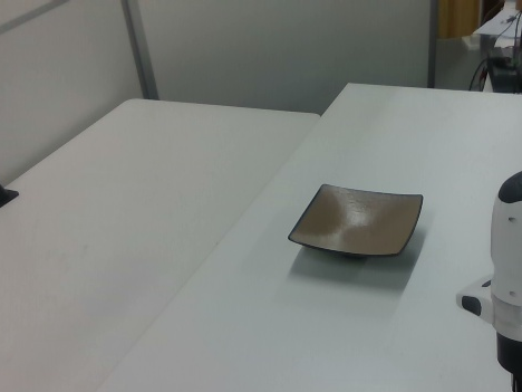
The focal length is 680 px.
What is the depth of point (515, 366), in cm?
77.8
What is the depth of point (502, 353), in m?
0.790
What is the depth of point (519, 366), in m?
0.775
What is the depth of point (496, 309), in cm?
75.8
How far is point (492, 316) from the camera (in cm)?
77.0
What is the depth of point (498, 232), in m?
0.710
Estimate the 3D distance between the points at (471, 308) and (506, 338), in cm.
5.4
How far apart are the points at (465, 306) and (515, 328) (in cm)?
8.2
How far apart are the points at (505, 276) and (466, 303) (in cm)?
9.1
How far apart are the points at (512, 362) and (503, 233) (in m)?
0.166
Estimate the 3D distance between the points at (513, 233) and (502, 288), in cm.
7.4
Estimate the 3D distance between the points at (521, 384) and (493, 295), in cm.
13.0
